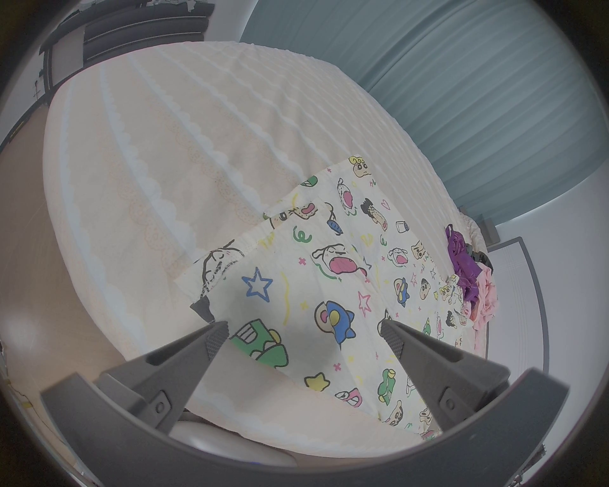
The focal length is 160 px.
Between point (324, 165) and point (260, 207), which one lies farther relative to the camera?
point (324, 165)

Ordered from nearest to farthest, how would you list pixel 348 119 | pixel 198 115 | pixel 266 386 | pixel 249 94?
pixel 266 386 < pixel 198 115 < pixel 249 94 < pixel 348 119

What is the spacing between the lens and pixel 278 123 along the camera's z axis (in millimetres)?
224

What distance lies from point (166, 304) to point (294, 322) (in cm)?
10.1

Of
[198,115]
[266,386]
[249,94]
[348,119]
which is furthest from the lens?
[348,119]

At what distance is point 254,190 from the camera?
6.53 inches

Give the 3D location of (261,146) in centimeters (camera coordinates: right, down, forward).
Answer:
(-5.4, -12.6, 19.1)

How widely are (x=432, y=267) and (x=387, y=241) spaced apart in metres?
0.181

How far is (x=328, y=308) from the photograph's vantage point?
0.147 metres

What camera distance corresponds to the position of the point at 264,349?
11.1 centimetres

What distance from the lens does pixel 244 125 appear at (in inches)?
7.45

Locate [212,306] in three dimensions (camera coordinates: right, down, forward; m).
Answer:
(-0.061, 0.042, 0.098)

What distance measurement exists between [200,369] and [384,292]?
21.6cm

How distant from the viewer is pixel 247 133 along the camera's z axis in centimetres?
18.7

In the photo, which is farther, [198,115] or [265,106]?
[265,106]

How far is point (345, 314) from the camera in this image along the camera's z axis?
0.501ft

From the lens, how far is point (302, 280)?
145 millimetres

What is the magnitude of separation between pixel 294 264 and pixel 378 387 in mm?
179

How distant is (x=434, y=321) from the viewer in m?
0.267

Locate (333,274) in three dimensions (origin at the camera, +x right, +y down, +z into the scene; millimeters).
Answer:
(29, 31, 161)

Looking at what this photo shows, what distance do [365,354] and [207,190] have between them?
231 millimetres

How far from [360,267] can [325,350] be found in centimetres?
9.4

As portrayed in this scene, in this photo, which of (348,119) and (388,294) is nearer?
(388,294)
